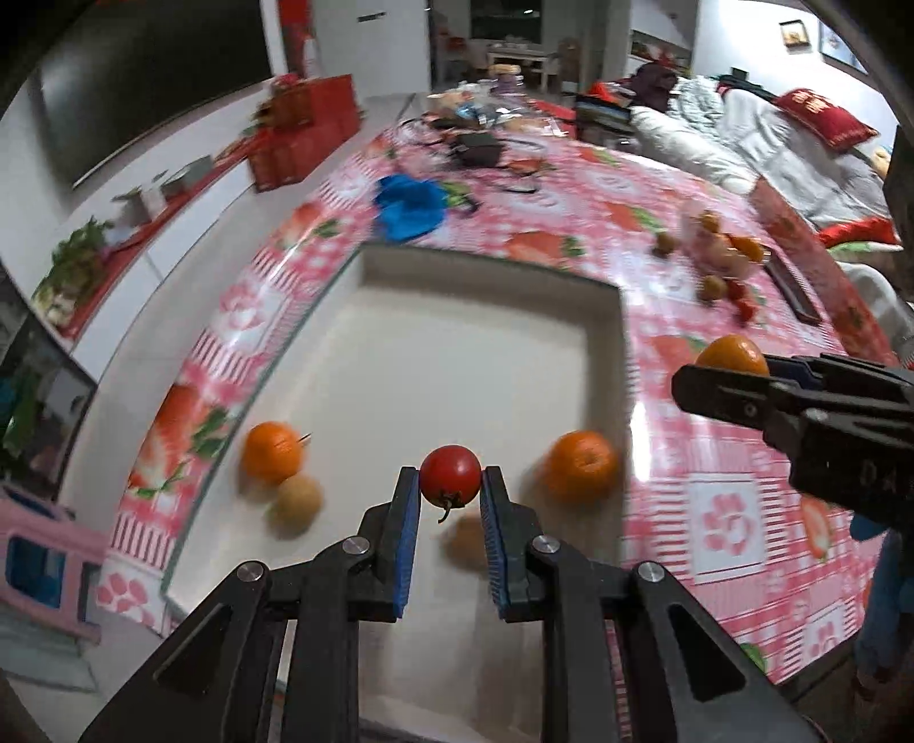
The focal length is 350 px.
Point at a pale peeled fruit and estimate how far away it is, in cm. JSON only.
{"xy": [300, 496], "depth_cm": 15.6}
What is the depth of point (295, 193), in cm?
157.9
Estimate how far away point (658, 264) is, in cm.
29.9
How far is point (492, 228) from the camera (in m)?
0.324
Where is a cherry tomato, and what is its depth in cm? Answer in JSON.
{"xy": [449, 473], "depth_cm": 10.9}
